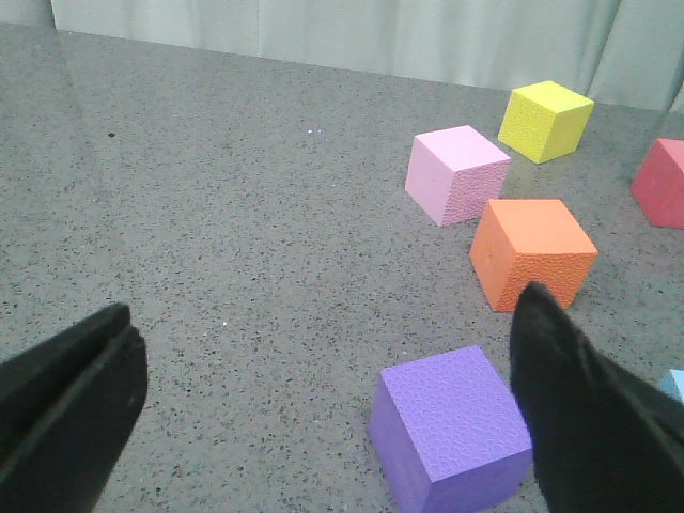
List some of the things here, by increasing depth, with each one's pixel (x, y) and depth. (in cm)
- purple cube: [447, 433]; 24.7 cm
- orange cube: [517, 243]; 35.9 cm
- pink cube: [453, 172]; 42.7 cm
- pink cube: [658, 186]; 48.7 cm
- yellow cube: [545, 121]; 53.5 cm

